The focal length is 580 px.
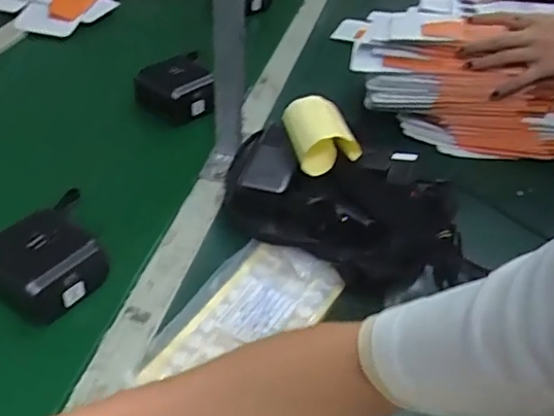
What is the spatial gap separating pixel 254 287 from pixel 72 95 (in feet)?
1.334

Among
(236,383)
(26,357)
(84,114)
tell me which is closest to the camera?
(236,383)

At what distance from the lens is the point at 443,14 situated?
0.734 metres

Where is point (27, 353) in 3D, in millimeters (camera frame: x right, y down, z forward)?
(-220, 129, 513)

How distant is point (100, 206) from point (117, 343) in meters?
0.379

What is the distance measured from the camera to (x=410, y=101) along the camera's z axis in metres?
0.728

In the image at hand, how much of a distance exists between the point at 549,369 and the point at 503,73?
46.5 centimetres

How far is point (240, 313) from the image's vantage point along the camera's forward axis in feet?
1.738

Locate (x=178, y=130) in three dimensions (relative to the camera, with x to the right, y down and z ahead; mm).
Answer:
(-135, -107, 797)

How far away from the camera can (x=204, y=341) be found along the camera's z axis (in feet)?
1.651

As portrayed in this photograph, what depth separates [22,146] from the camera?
0.802 meters

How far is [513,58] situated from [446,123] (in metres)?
0.114

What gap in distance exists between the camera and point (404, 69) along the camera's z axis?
2.313 ft

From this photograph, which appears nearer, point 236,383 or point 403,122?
point 236,383

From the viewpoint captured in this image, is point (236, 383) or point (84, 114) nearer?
point (236, 383)

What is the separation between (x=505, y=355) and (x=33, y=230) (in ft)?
1.362

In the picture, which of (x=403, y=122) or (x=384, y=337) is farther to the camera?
(x=403, y=122)

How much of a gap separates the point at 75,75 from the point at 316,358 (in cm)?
56.0

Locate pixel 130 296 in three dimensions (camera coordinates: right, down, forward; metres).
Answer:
(-0.140, 0.084, 0.556)

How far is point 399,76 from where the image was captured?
708 mm

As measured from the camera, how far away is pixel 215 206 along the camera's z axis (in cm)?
65.9

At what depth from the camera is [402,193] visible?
597 mm

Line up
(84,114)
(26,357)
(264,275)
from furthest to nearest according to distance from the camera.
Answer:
(84,114)
(264,275)
(26,357)
